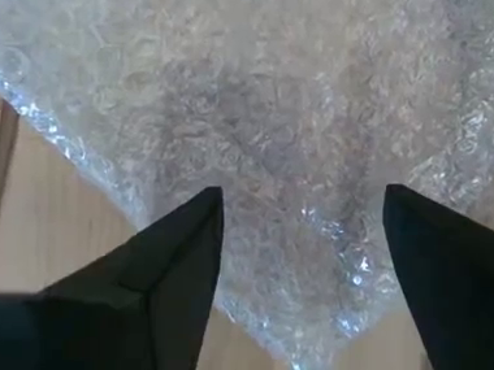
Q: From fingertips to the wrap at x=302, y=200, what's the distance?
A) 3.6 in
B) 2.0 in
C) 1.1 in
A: C
